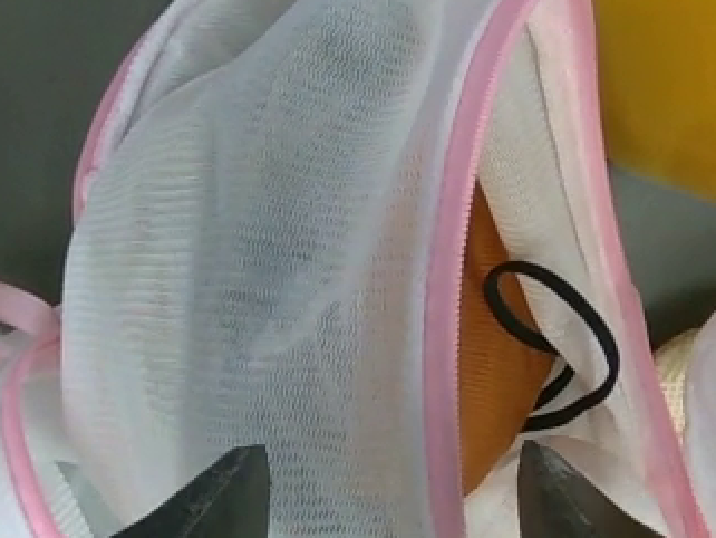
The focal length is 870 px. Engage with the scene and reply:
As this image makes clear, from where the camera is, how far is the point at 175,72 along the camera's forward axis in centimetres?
24.3

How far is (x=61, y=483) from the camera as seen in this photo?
21.4 cm

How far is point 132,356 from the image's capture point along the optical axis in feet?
0.613

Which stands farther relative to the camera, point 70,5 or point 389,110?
point 70,5

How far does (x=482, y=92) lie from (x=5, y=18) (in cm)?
16.4

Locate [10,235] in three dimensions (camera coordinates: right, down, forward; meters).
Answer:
(-0.104, -0.009, 0.265)

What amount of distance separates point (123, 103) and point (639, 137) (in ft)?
0.506

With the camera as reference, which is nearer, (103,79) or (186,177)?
(186,177)

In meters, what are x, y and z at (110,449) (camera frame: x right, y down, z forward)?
(-0.056, 0.041, 0.195)

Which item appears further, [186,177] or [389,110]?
[186,177]

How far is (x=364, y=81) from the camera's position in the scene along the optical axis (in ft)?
0.543

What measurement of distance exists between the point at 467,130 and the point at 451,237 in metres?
0.019

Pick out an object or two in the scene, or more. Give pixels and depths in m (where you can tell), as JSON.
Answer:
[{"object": "laundry bag", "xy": [306, 244], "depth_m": 0.163}, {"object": "bra", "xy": [489, 378]}]

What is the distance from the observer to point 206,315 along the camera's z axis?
0.575ft

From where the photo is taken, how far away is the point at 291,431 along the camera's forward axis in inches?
6.31

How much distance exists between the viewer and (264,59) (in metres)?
0.191

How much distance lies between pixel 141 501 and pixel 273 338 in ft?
0.182

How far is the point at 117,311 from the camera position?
190mm
